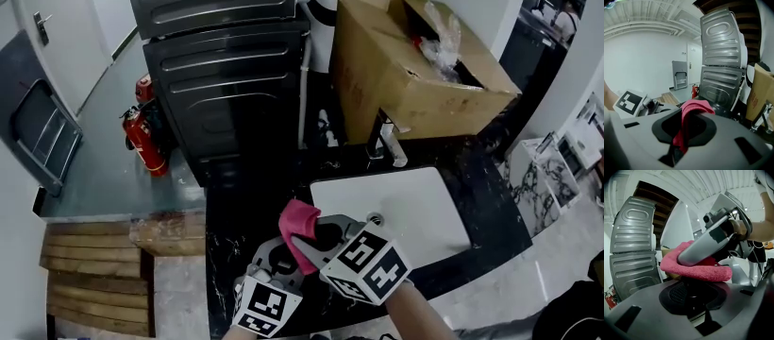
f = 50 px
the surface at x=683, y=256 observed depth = 0.086 meters
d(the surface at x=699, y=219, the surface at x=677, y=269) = 2.273 meters
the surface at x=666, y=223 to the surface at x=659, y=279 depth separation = 1.000 meters
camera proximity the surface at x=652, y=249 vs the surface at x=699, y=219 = The surface at x=652, y=249
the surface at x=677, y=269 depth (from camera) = 0.086 meters
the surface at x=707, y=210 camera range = 1.814 meters
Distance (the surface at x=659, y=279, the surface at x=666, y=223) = 1.788 meters
